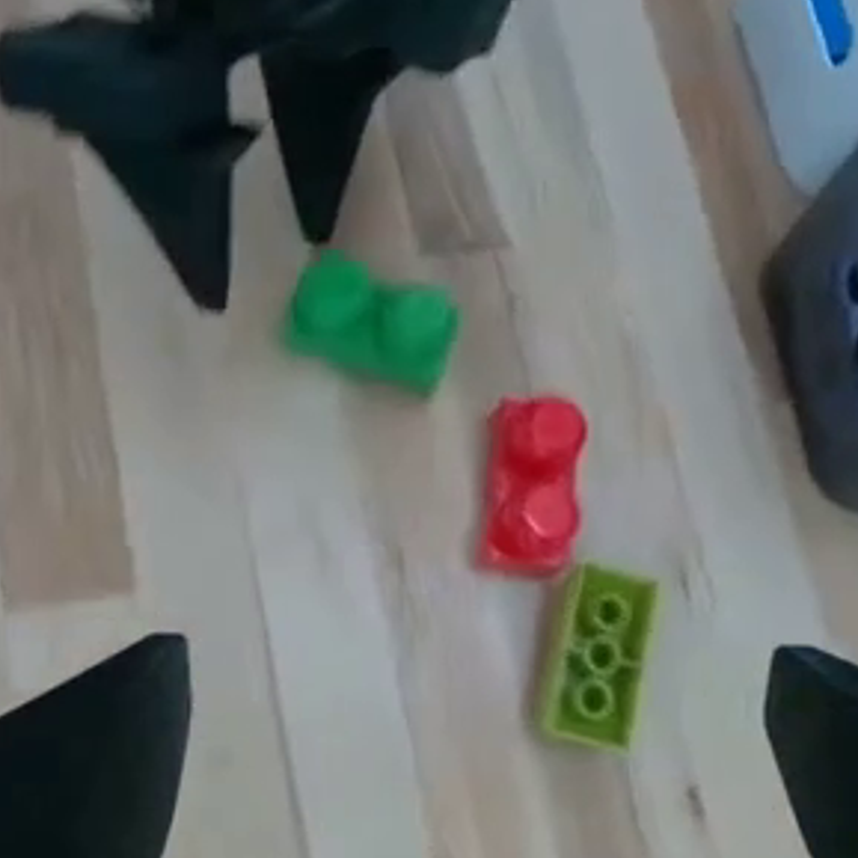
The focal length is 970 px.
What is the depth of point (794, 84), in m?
0.41
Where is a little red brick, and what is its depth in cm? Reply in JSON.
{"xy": [532, 485], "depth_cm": 34.7}
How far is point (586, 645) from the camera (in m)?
0.35
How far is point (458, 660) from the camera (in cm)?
36.2
